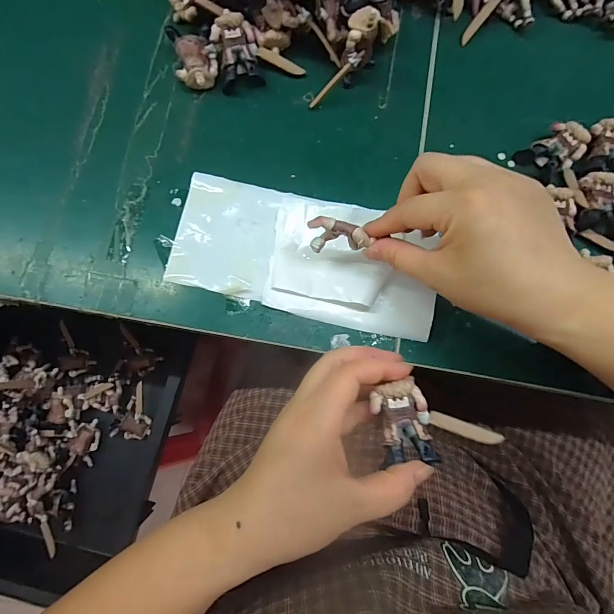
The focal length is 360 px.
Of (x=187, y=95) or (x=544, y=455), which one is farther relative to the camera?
(x=544, y=455)

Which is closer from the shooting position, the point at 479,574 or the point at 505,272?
the point at 505,272

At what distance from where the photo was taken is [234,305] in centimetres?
29.0

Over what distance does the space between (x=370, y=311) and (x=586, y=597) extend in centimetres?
34.0

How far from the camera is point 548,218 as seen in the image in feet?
0.676

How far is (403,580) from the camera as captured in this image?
22.1cm

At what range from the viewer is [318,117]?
328 mm

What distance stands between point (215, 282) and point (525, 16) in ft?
1.249

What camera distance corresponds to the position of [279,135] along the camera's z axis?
1.065 feet

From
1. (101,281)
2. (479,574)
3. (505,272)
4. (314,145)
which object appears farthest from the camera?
(314,145)

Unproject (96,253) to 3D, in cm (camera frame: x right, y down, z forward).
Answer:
(-17.3, -4.4, 29.5)

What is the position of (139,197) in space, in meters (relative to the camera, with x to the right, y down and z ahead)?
(-0.143, -0.093, 0.308)

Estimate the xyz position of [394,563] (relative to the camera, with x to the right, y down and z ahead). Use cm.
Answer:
(5.6, 16.5, 22.6)

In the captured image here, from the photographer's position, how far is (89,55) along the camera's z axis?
33.2 cm

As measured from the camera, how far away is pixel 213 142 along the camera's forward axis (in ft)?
1.054

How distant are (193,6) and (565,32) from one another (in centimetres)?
35.1

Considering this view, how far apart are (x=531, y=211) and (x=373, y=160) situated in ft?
0.505

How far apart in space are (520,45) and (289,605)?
1.651 ft

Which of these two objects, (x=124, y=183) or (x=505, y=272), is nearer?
(x=505, y=272)

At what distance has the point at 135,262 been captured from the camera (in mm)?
294

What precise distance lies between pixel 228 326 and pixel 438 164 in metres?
0.187

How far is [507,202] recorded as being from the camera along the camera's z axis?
0.197 meters

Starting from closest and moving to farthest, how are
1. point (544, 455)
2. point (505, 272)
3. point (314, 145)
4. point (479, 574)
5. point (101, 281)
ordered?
1. point (505, 272)
2. point (479, 574)
3. point (101, 281)
4. point (314, 145)
5. point (544, 455)
